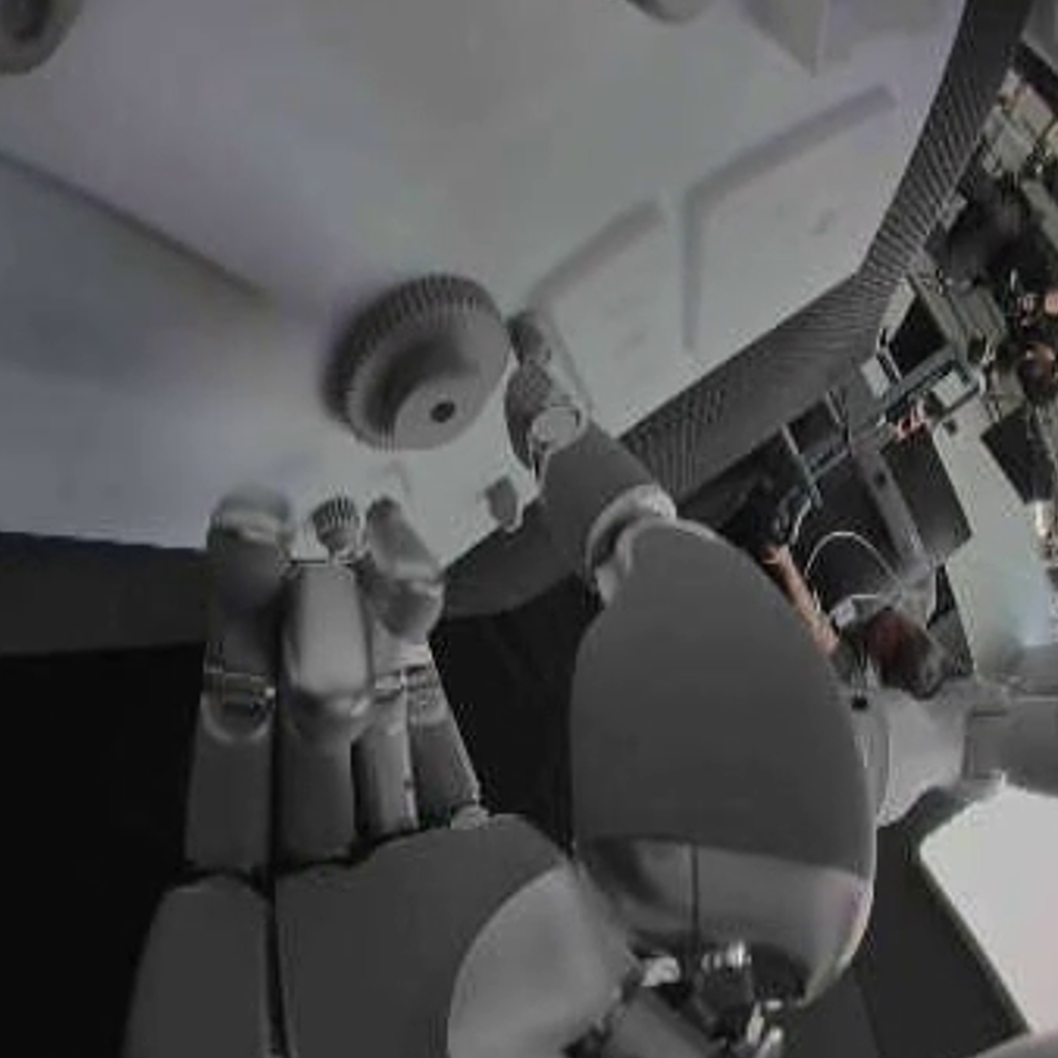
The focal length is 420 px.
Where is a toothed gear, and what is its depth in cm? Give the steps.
Pixel: (424, 358)
Edges: (353, 431), (486, 299)
Apparent span = sqrt((486 - 353)^2 + (431 - 299)^2) = 187 px
Real span ≈ 5.4 cm
Depth = focal length * real span / apparent span = 420 * 5.4 / 187 = 12.1 cm
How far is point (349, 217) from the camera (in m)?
0.081
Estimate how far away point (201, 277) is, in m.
0.075
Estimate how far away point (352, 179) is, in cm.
7.3
